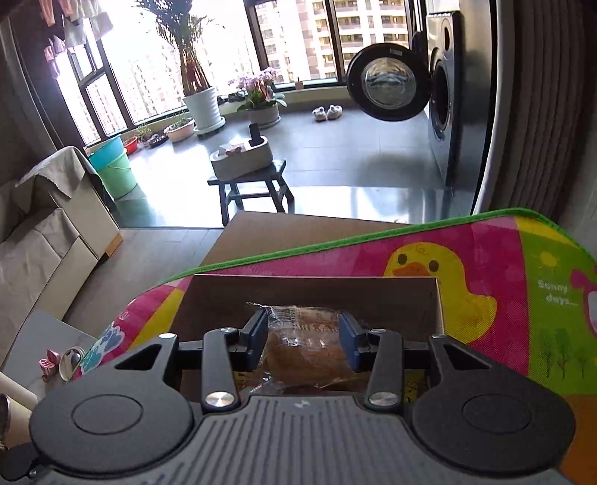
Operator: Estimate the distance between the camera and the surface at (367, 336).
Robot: The depth is 10 centimetres.
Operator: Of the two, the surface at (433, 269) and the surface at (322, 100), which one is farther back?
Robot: The surface at (322, 100) is further away.
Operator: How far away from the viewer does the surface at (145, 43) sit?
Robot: I'd estimate 203 centimetres.
